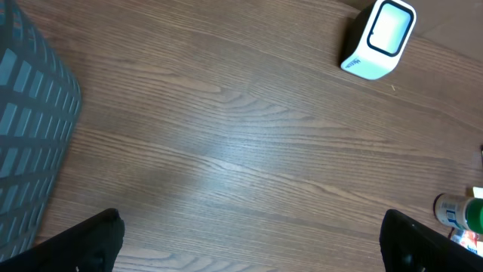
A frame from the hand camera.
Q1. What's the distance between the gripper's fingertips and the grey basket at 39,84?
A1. It measures 24.3 cm.

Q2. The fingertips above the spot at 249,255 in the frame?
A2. Yes.

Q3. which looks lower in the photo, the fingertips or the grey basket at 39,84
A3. In the photo, the fingertips appear lower than the grey basket at 39,84.

